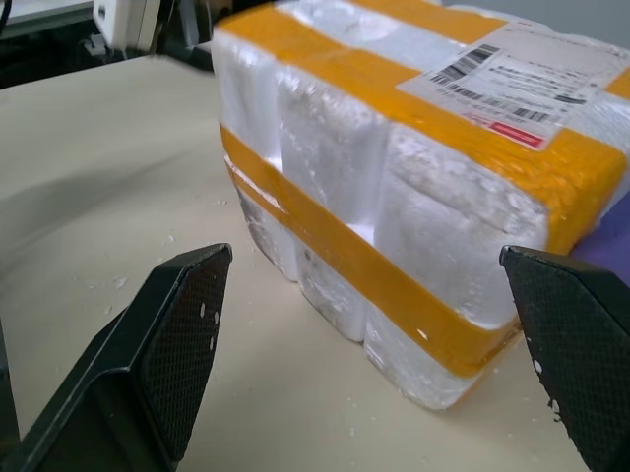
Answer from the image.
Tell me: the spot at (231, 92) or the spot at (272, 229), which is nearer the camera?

The spot at (231, 92).

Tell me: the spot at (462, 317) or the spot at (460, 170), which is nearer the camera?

The spot at (460, 170).

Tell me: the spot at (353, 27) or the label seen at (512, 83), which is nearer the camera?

The label seen at (512, 83).

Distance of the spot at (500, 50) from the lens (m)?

Roughly 0.192 meters.

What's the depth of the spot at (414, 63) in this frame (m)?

Roughly 0.186 meters.

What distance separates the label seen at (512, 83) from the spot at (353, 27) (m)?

Roughly 0.097 meters.

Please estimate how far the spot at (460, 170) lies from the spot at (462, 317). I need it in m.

Roughly 0.070 meters.

